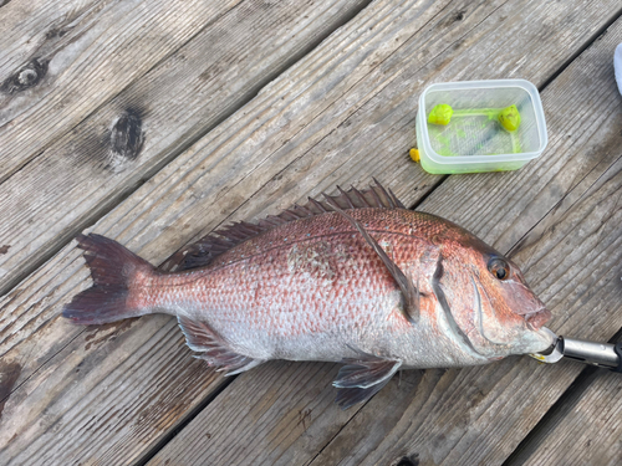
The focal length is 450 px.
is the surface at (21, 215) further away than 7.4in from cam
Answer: yes
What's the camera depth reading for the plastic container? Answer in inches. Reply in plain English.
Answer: I'd say 16.6in.
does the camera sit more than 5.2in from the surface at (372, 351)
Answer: yes
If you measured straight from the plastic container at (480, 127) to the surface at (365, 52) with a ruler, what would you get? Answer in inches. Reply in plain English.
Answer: Around 5.1in, point to point.
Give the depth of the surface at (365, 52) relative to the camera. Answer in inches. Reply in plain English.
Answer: Estimated at 16.7in.
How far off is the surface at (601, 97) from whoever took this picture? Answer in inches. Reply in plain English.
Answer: Close to 16.5in.
